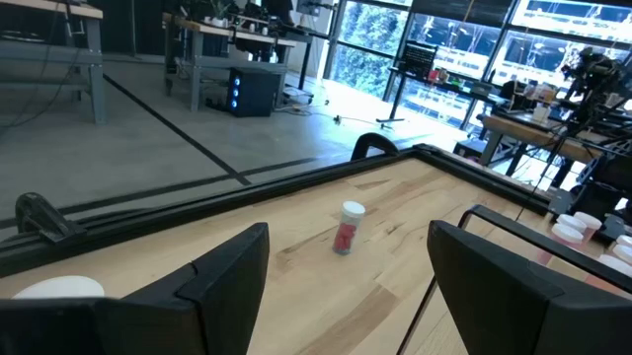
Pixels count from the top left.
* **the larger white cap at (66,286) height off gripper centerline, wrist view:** Down by 7.0 centimetres
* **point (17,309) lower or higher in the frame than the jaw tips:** Lower
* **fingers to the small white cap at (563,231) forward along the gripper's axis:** 22.9 centimetres
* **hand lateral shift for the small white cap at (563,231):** Right by 27.2 centimetres
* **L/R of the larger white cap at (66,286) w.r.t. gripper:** Left
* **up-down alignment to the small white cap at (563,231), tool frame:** Down by 12.5 centimetres
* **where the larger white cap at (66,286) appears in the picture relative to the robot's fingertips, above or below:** Below
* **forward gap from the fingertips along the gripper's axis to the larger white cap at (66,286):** 6.1 centimetres
